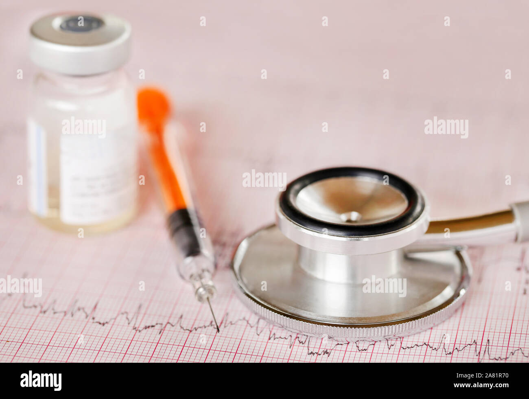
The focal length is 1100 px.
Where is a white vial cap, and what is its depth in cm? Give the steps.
Location: (79, 42)
Endpoints: (29, 44), (129, 42)
Apparent span = √((129 - 29)² + (44 - 42)²) = 100 px
Actual span ≈ 2.0 cm
Distance from the camera = focal length × actual span / apparent span = 1100 × 2.0 / 100 = 22.0 cm
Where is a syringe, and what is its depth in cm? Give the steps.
Location: (178, 196)
Endpoints: (146, 88), (218, 332)
Apparent span = √((218 - 146)² + (332 - 88)²) = 254 px
Actual span ≈ 5.5 cm
Distance from the camera = focal length × actual span / apparent span = 1100 × 5.5 / 254 = 23.8 cm
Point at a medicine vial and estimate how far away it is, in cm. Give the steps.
Location: (82, 123)
Endpoints: (80, 14), (84, 233)
Apparent span = √((84 - 80)² + (233 - 14)²) = 219 px
Actual span ≈ 4.6 cm
Distance from the camera = focal length × actual span / apparent span = 1100 × 4.6 / 219 = 23.1 cm
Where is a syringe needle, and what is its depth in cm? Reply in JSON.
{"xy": [213, 316], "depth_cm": 20.8}
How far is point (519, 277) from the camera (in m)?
0.222
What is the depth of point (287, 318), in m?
0.202
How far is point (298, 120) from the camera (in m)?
0.292
